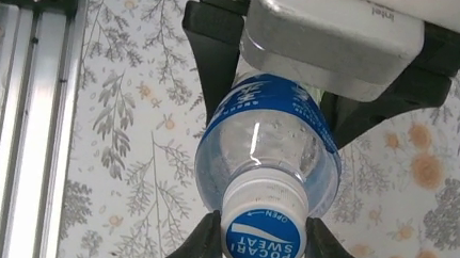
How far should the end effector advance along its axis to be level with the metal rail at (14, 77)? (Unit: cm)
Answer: 23.9
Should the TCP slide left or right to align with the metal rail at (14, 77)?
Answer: left
